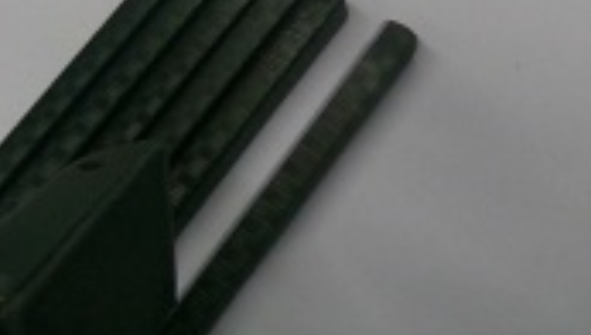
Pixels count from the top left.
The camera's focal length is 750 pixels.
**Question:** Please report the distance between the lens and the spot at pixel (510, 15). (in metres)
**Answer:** 0.121 metres

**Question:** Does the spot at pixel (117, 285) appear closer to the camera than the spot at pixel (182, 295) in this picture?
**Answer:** yes

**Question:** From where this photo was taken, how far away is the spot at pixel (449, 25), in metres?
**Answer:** 0.122 metres

